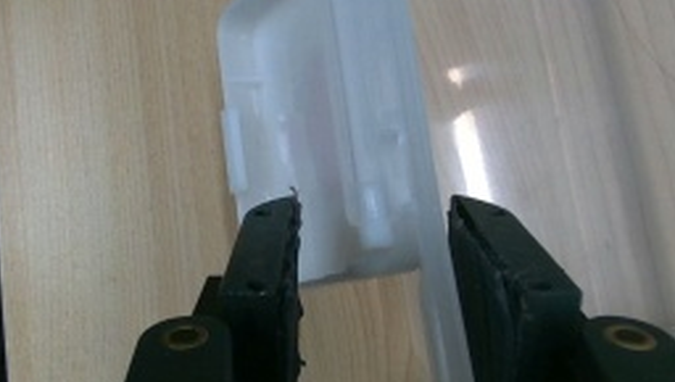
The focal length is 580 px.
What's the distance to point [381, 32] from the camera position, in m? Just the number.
0.087
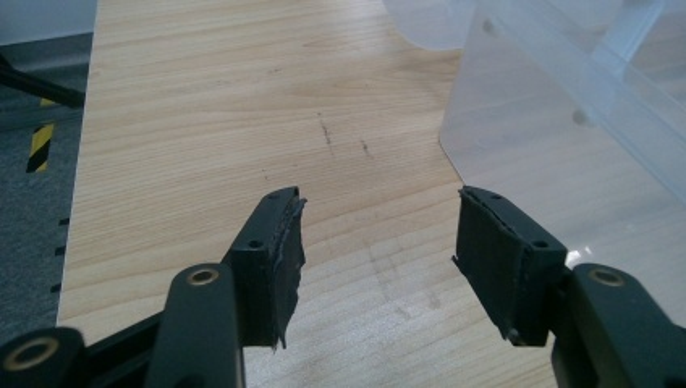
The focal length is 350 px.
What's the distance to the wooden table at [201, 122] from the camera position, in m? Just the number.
0.232
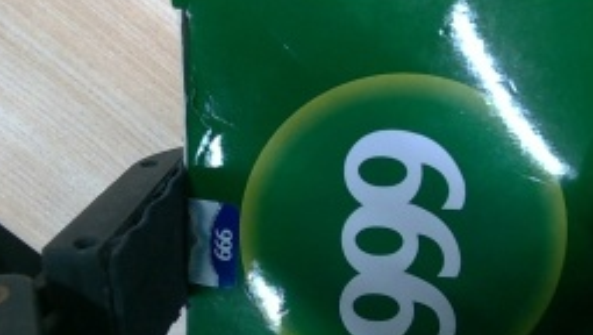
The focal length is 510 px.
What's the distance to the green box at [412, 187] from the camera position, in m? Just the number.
0.080
